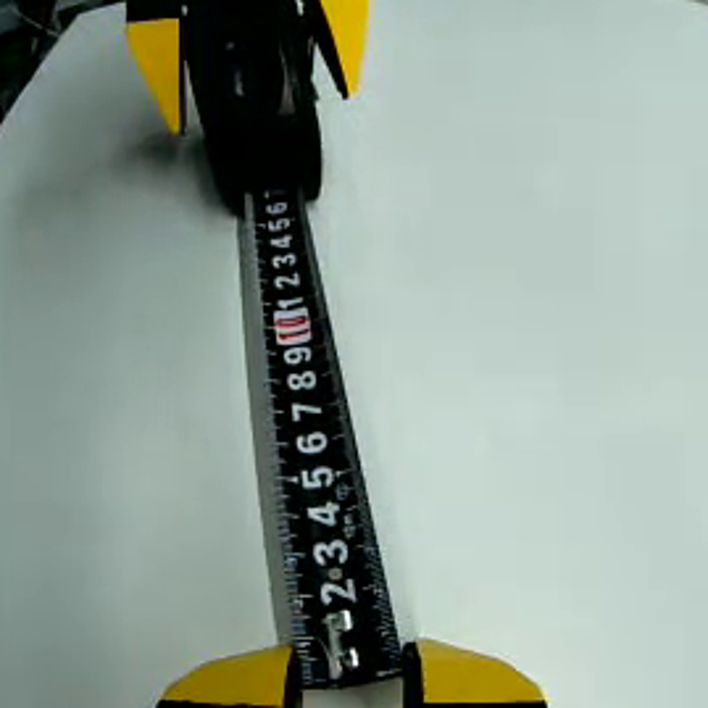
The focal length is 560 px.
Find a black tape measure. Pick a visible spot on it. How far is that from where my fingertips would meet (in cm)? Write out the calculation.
Where the fingertips would meet: pixel (370, 626), depth ≈ 12.5 cm
Black tape measure: pixel (343, 635), depth ≈ 11.7 cm
Ahead = object depth − fingertip depth = 11.7 − 12.5 = -0.8 cm
Right of the fingertips ≈ -0.6 cm
Down from the fingertips ≈ -0.2 cm
Distance = √(ahead² + right² + down²) = √((-0.8)² + (-0.6)² + (-0.2)²) = 1.0 cm
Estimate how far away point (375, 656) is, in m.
0.114
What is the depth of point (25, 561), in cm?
13.8
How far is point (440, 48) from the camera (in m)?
0.320
